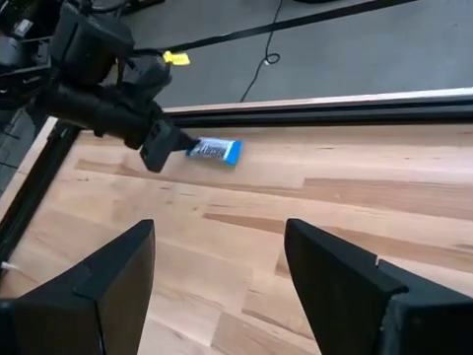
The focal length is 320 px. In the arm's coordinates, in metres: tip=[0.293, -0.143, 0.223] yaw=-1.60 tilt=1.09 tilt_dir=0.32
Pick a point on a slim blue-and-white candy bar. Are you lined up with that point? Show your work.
Slim blue-and-white candy bar: at (222, 149)
Where the gripper would land, going straight down: (361, 334)
Offset right in the picture ≈ -0.105 m
Offset up in the picture ≈ 0.234 m
Picture right, in the arm's axes = (cos(yaw), sin(yaw)) = (cos(-1.60), sin(-1.60)) = (-0.029, -1.000)
Picture up, in the arm's axes = (-sin(yaw), cos(yaw)) = (1.000, -0.029)
Move = offset right * picture right + offset up * picture up = -0.105 * (-0.029, -1.000) + 0.234 * (1.000, -0.029) = (0.237, 0.098) m
Goal = tip + move = (0.293, -0.143) + (0.237, 0.098) = (0.530, -0.045) m
Distance to move = sqrt(0.237^2 + 0.098^2) = 0.256 m
Lined up (within 0.02 m)? 0.256 >= 0.02, so no
